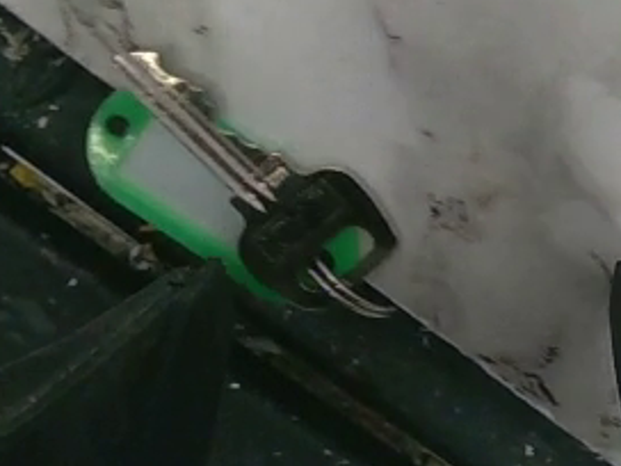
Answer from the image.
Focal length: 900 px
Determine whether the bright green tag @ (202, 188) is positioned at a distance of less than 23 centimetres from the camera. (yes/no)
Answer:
Yes.
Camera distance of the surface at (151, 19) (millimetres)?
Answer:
143 millimetres.
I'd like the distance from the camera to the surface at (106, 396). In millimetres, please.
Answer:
102 millimetres.
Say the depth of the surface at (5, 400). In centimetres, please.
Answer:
9.5 centimetres.
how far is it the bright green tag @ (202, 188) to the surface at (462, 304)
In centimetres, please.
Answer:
4.8 centimetres.
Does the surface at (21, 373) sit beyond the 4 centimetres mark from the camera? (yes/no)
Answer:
Yes.
